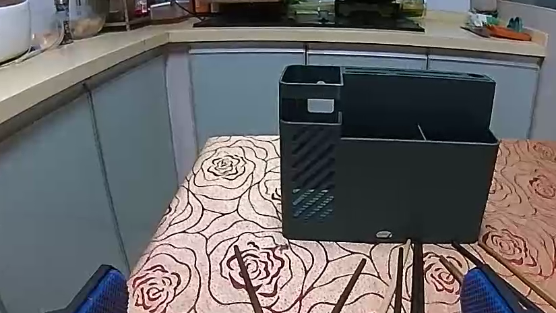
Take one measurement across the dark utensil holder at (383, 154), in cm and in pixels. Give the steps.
Physical size ≈ 16.9 cm
Opposite edges: (382, 240), (391, 71)
Size in pixels = √((391 − 382)² + (240 − 71)²) = 169 px
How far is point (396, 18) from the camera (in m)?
1.442
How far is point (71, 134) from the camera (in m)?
0.789
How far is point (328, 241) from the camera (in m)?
0.421
